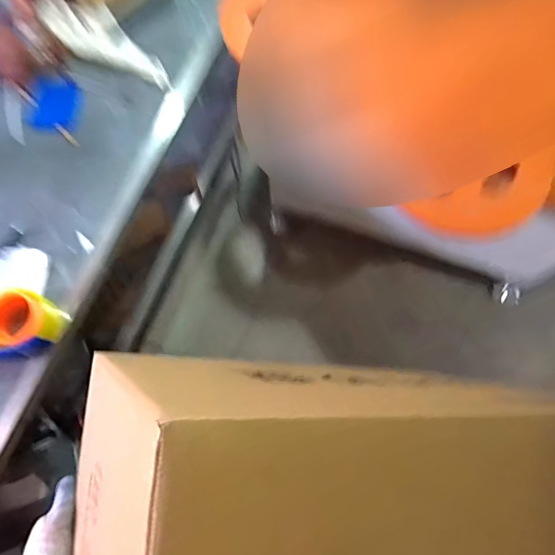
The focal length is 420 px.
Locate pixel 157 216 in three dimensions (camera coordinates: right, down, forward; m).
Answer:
(-0.308, -0.154, 1.113)

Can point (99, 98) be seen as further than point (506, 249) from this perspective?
No

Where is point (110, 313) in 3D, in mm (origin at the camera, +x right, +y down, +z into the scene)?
(-425, 95, 1087)

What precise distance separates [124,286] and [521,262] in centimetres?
111.0

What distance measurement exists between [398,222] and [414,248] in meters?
0.080

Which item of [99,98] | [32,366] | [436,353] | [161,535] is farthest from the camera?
[436,353]

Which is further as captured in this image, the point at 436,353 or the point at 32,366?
the point at 436,353

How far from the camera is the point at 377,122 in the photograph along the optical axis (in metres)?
1.091

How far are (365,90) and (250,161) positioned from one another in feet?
1.187

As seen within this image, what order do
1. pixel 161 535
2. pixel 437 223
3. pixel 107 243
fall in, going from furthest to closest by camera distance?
pixel 437 223 > pixel 107 243 > pixel 161 535

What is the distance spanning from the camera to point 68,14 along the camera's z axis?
2.803 feet

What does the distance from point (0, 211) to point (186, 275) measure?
541 millimetres

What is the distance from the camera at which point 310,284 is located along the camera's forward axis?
48.87 inches

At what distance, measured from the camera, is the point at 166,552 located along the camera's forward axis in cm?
18.7

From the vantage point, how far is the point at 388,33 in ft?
3.313

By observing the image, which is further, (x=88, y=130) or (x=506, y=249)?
(x=506, y=249)

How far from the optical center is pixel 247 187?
127.0 centimetres

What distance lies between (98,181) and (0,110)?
232 mm

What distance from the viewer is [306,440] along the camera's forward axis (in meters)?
0.231

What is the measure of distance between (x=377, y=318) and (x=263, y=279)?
13.47 inches

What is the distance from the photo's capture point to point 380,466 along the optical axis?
26.1 cm

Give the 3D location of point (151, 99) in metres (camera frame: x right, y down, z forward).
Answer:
(-0.240, -0.336, 0.836)

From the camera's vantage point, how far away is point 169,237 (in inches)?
44.62
